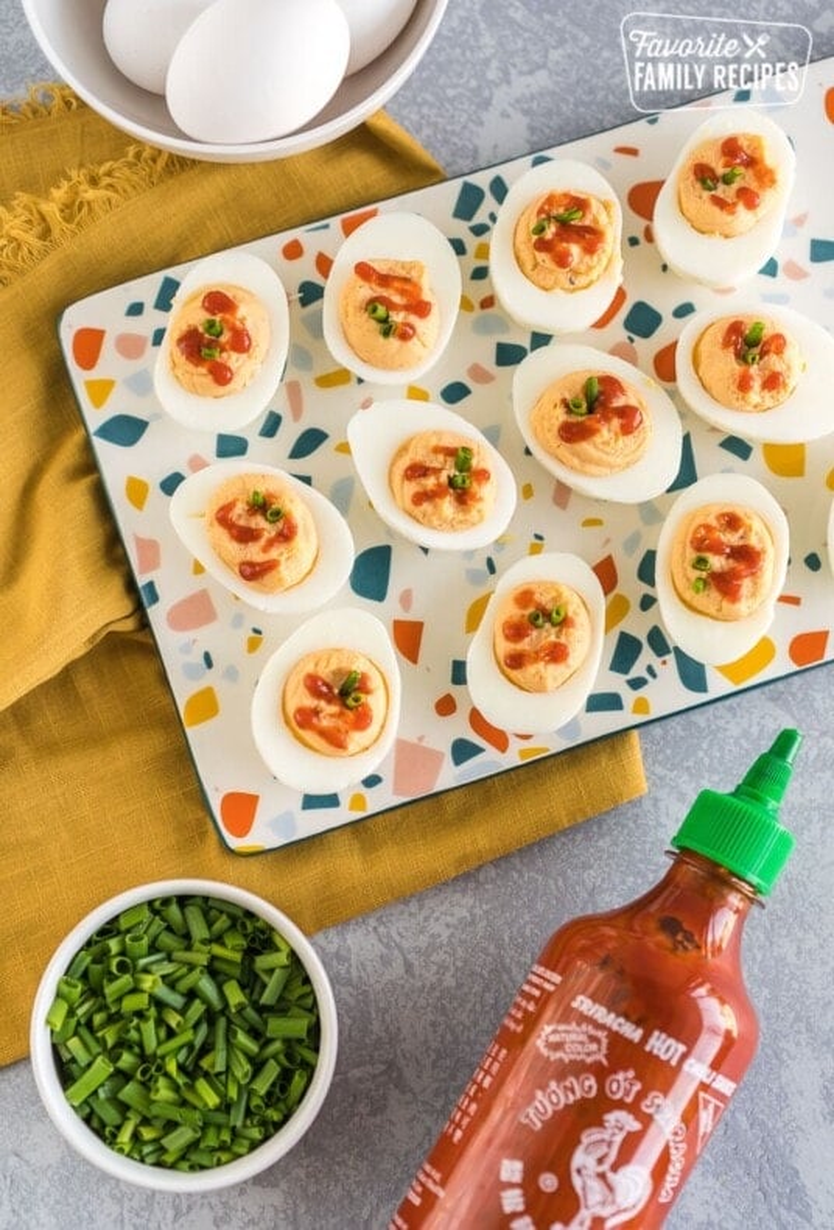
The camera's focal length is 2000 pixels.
- point (630, 1001) depth value: 57.0 cm
- camera range to the white ceramic bowl at (89, 1135): 58.8 cm
- true distance the white ceramic bowl at (89, 1135) to the deviled egg at (721, 565): 25.3 cm
- the small white bowl of chopped chives at (185, 1036) → the green bottle cap at (746, 819) length: 17.8 cm
- the deviled egg at (721, 565) depth value: 60.6 cm
- Euclidean distance point (459, 899) to point (686, 981): 9.5 cm
- distance from camera to the green bottle cap: 56.6 cm
